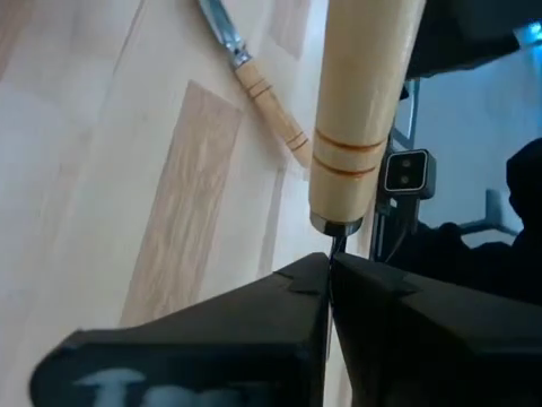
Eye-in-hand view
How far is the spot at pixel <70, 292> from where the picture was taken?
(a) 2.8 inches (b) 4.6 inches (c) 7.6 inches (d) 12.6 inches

(c)

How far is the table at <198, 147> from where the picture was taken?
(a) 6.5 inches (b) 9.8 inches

(b)

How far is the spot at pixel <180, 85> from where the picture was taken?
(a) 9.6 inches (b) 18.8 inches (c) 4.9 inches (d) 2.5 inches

(a)

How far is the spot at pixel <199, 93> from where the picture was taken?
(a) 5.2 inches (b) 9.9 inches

(b)

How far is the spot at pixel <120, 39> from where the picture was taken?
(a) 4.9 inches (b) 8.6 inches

(b)

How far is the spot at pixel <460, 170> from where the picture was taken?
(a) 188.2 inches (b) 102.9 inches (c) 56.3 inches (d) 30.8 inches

(b)

